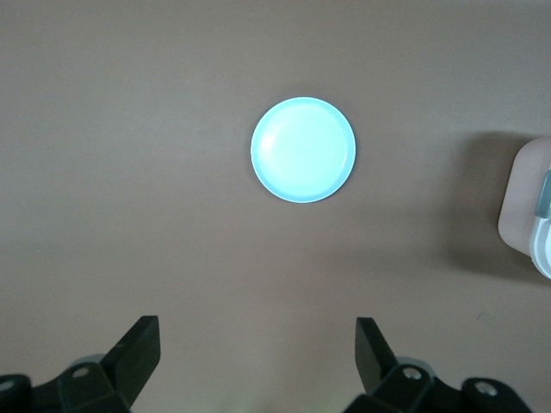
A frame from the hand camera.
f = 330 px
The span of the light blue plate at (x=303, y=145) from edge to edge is 19 cm.
